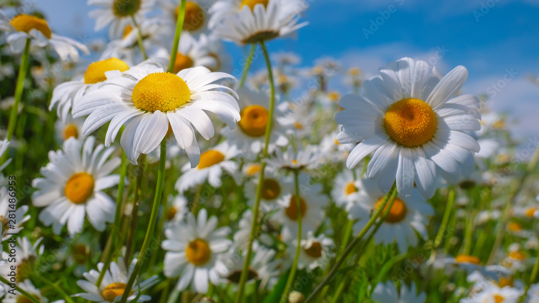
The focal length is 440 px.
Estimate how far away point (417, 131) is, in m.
0.144
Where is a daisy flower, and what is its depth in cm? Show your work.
Pixel: (160, 108)
Edge pixels: (74, 116), (236, 101)
Span in pixels = sqrt((236 - 74)^2 + (116 - 101)^2) = 163 px
Physical span: about 4.8 cm
Depth = focal length * physical span / span in pixels = 440 * 4.8 / 163 = 13.0 cm
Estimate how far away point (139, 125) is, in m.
0.124
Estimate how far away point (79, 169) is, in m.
0.200
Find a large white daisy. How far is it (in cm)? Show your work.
Pixel: (410, 126)
Edge pixels: (335, 120), (478, 128)
Span in pixels = sqrt((478 - 335)^2 + (128 - 120)^2) = 143 px
Physical span: about 4.8 cm
Depth = focal length * physical span / span in pixels = 440 * 4.8 / 143 = 14.8 cm
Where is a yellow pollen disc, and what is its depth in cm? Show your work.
Pixel: (160, 92)
Edge pixels: (132, 95), (189, 90)
Span in pixels = sqrt((189 - 132)^2 + (95 - 90)^2) = 57 px
Physical span: about 1.7 cm
Depth = focal length * physical span / span in pixels = 440 * 1.7 / 57 = 13.1 cm
